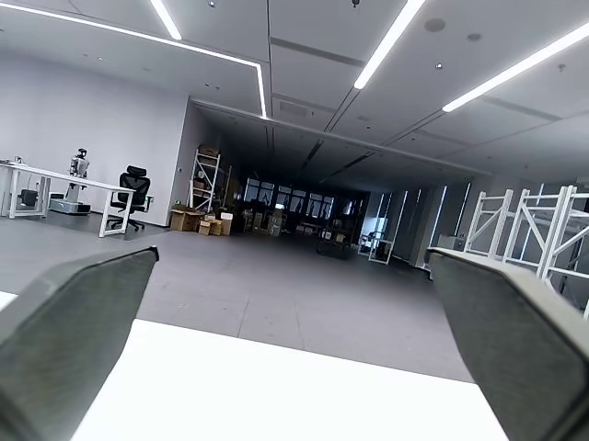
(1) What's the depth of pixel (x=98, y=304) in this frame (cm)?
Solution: ~7 cm
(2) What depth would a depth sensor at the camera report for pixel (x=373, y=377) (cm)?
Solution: ~43 cm
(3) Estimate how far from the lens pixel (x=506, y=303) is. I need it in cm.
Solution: ~6 cm
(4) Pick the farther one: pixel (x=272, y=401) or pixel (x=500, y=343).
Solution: pixel (x=272, y=401)
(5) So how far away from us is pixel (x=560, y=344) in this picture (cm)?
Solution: ~5 cm
